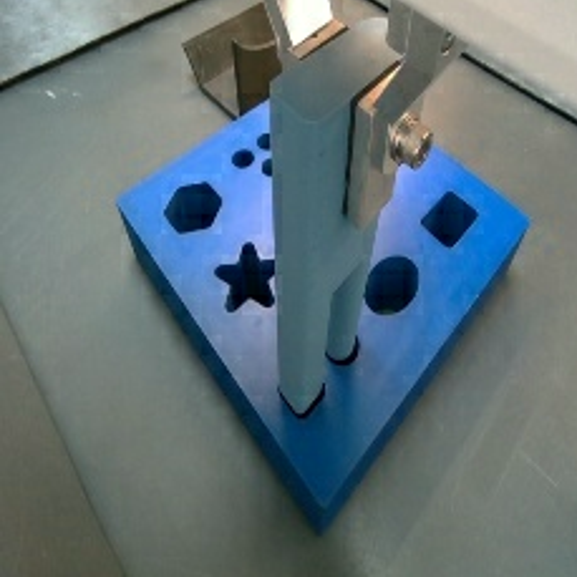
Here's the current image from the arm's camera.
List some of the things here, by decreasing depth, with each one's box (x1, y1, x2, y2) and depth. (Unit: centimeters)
- brown metal bracket: [184, 3, 282, 116], 39.2 cm
- blue shape sorter board: [118, 103, 529, 532], 32.6 cm

